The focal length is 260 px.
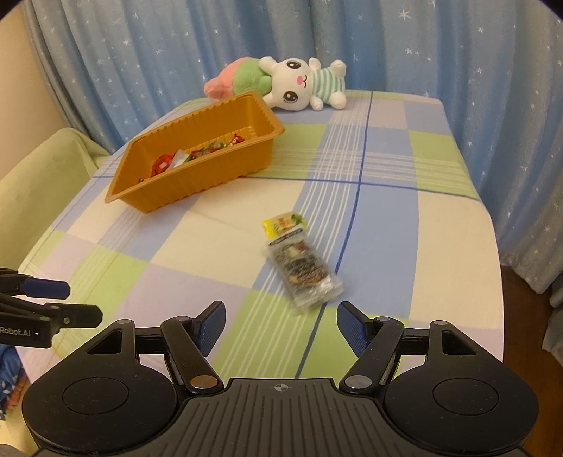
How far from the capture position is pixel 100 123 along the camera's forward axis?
1.08 m

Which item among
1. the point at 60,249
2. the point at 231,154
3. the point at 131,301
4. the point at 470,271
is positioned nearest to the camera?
the point at 470,271

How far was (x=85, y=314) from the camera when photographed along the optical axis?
16.0cm

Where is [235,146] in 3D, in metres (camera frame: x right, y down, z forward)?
(-0.058, -0.123, 0.316)

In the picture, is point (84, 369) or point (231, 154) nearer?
point (84, 369)

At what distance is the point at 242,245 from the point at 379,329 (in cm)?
21.6

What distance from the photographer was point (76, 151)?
3.429ft

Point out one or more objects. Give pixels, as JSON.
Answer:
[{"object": "sweets", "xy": [169, 162]}, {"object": "clear snack packet", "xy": [303, 270]}]

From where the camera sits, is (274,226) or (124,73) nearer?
(274,226)

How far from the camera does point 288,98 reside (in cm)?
48.5

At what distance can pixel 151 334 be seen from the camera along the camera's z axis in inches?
3.19

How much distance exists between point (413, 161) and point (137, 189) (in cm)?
39.2

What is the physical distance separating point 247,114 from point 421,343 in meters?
0.49

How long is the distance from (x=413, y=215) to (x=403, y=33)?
1.769 feet

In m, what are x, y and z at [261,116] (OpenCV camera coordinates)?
(-0.031, -0.205, 0.392)

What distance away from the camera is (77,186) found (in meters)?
1.10

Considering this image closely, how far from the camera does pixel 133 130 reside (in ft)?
3.61

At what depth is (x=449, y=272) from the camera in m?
0.22
